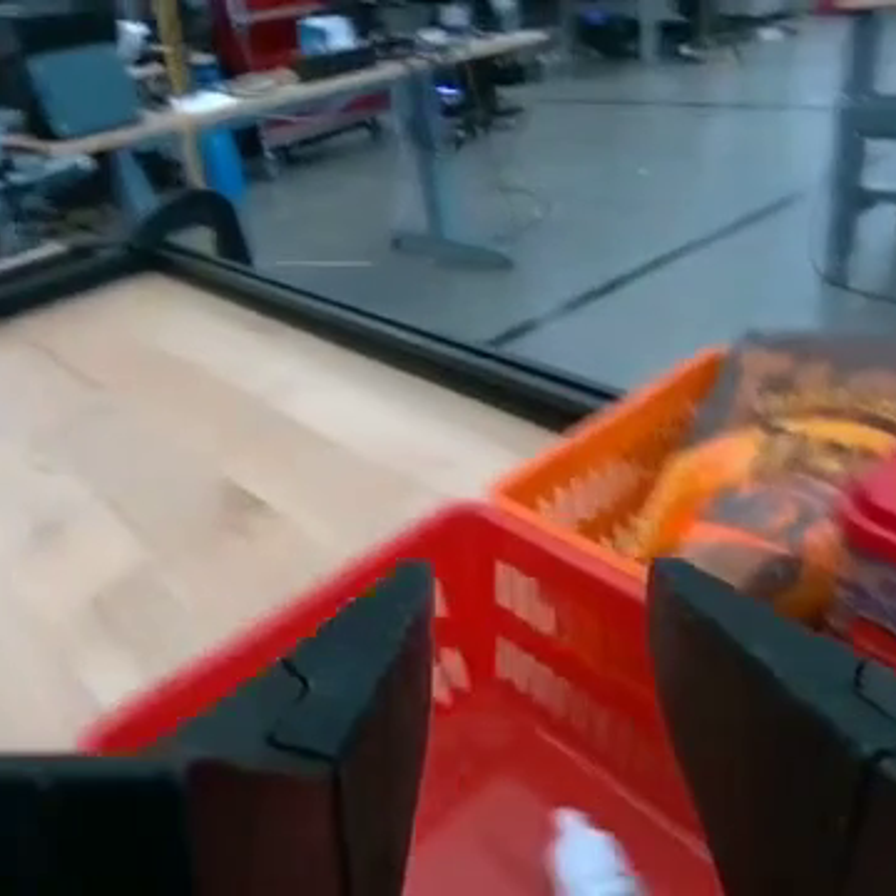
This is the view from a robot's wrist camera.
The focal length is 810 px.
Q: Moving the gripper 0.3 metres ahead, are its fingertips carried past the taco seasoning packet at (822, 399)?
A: yes
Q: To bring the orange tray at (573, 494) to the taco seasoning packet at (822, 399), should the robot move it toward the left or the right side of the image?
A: right
